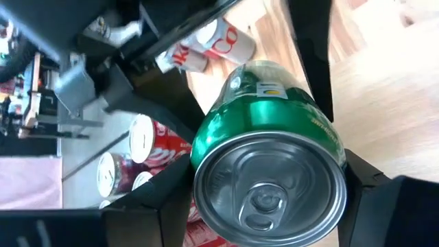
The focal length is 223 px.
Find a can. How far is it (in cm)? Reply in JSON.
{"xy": [270, 165], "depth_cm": 7.6}
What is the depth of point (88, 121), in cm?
317.1
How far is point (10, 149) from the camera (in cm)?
376.1
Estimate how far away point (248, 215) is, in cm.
8.3
